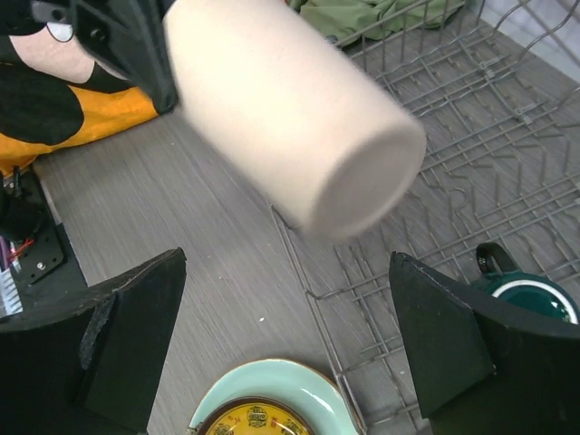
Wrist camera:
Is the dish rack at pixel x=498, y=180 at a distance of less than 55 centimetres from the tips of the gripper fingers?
Yes.

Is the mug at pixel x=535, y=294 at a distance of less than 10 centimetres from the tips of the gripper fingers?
No.

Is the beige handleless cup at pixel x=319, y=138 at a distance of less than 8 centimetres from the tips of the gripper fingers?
Yes.

